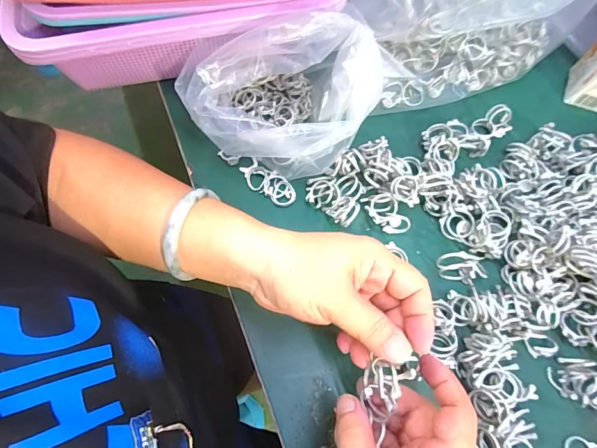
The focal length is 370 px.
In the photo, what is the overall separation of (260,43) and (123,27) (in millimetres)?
114

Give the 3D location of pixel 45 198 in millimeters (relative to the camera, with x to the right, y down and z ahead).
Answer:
(-180, -18, 246)

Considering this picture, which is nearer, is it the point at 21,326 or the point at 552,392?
the point at 21,326

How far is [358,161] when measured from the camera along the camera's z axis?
351mm

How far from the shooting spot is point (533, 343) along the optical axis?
0.31 m

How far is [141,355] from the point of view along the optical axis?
0.22m

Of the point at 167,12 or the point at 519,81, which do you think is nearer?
the point at 167,12

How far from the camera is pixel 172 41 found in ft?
1.01

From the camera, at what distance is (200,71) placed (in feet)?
1.03

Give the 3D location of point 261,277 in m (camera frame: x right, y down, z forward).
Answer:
(-0.024, 0.033, 0.230)

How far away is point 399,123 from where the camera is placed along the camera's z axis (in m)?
0.39

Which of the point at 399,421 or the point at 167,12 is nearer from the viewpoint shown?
the point at 399,421

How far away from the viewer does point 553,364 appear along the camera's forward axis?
1.031ft

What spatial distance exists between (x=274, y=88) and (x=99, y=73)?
17.1cm

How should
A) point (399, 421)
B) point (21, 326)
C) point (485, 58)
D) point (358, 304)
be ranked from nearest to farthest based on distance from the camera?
point (21, 326) < point (358, 304) < point (399, 421) < point (485, 58)

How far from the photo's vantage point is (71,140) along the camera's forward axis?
0.857ft

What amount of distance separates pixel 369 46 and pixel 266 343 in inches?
9.80

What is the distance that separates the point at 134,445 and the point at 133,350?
50mm

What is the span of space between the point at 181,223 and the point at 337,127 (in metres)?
0.14

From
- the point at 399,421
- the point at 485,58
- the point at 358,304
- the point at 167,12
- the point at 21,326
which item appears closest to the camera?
the point at 21,326

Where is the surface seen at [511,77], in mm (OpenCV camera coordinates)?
(219, -154, 419)

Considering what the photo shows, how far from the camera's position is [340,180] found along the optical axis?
352mm

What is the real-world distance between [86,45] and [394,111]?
0.957ft
